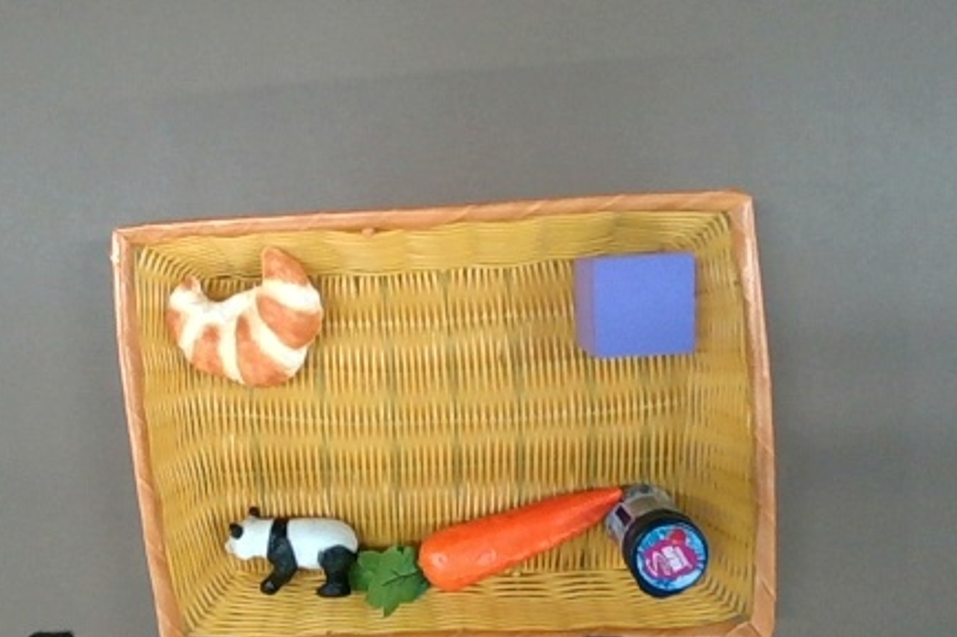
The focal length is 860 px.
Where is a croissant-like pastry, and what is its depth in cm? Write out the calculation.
Location: (250, 338)
Edges: (184, 351), (317, 298)
Apparent size = sqrt((317 - 184)^2 + (351 - 298)^2) = 143 px
Actual size ≈ 9.4 cm
Distance = focal length * actual size / apparent size = 860 * 9.4 / 143 = 56.5 cm
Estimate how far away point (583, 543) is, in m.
0.589
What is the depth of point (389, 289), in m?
0.586
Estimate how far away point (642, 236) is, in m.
0.543
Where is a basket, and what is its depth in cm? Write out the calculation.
Location: (446, 404)
Edges: (132, 449), (771, 414)
Apparent size = sqrt((771 - 132)^2 + (449 - 414)^2) = 640 px
Actual size ≈ 39.8 cm
Distance = focal length * actual size / apparent size = 860 * 39.8 / 640 = 53.5 cm
